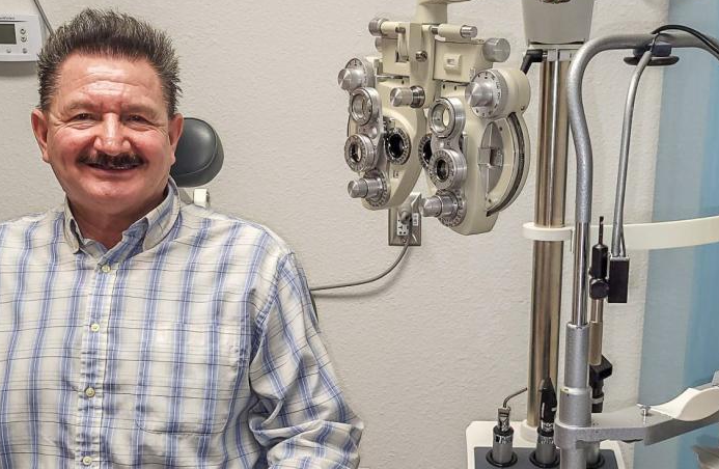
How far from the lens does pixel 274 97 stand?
1.79 m

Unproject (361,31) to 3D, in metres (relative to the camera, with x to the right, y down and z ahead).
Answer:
(0.00, -0.43, 1.75)

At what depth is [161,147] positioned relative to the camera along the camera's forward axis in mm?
1262

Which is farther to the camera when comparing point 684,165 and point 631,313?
point 631,313

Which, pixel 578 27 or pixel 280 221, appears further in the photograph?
pixel 280 221

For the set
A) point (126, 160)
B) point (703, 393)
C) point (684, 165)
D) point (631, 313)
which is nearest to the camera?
point (703, 393)

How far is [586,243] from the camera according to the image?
3.03 feet

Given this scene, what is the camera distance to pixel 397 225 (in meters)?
1.82

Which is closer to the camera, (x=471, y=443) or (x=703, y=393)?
(x=703, y=393)

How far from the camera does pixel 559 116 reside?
1.06 m

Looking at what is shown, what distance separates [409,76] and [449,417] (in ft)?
3.51

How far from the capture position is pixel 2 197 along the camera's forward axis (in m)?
1.89

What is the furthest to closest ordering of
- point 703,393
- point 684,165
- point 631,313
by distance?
point 631,313, point 684,165, point 703,393

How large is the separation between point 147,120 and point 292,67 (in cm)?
57

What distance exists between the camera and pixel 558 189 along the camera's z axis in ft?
3.50

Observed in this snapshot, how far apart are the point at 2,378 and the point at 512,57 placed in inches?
44.6

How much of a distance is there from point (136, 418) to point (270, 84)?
2.70 ft

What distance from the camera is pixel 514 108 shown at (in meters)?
0.95

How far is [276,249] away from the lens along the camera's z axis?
132 cm

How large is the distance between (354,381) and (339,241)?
13.4 inches

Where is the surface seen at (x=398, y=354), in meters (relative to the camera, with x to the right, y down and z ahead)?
(0.09, 0.28, 1.91)

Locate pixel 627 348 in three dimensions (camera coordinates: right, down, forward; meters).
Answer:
(0.61, 0.26, 1.86)

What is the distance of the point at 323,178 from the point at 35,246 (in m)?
0.67
